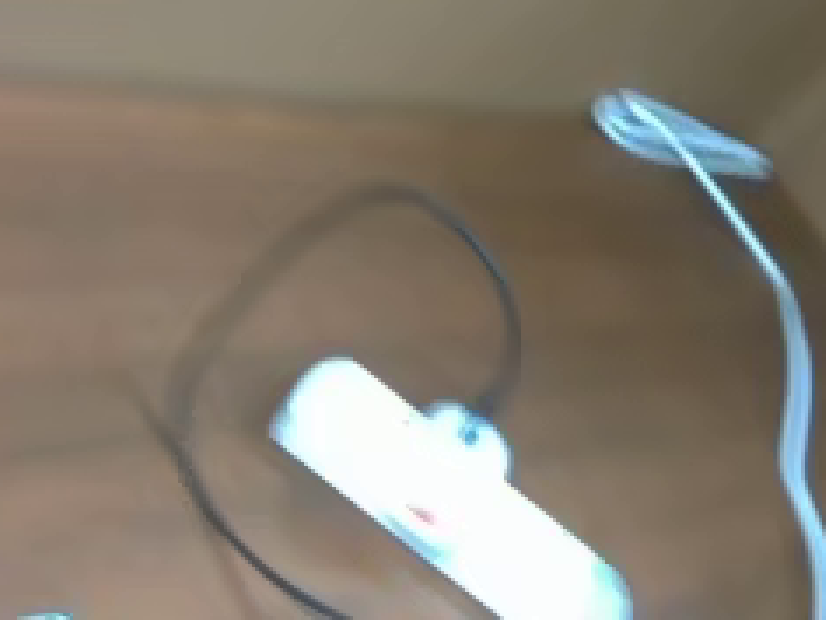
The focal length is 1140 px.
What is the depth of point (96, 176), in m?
0.605
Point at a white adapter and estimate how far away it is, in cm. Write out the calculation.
Position in the image: (418, 464)
Opposite edges: (424, 559), (506, 454)
Span in pixels = sqrt((506 - 424)^2 + (559 - 454)^2) = 133 px
Actual span: about 6.8 cm
Distance from the camera = focal length * actual span / span in pixels = 1140 * 6.8 / 133 = 58.3 cm
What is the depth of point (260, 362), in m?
0.598
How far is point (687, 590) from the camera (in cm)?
68.5
